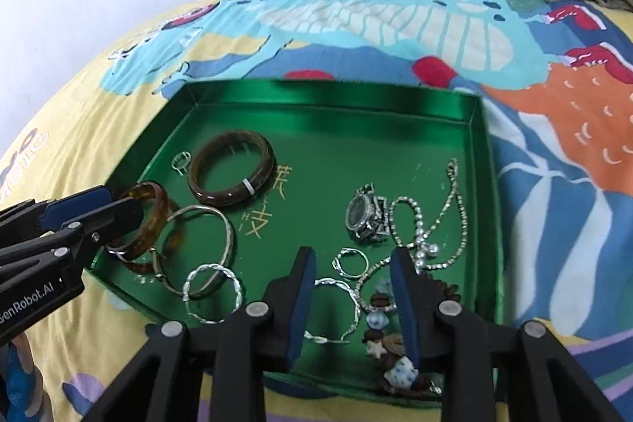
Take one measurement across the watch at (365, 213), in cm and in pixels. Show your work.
Real span ≈ 2.7 cm
Opposite edges: (345, 215), (387, 212)
Apparent span = sqrt((387 - 345)^2 + (215 - 212)^2) = 42 px
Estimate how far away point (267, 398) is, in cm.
11.8
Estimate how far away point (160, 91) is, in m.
0.329
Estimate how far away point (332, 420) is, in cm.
11.0
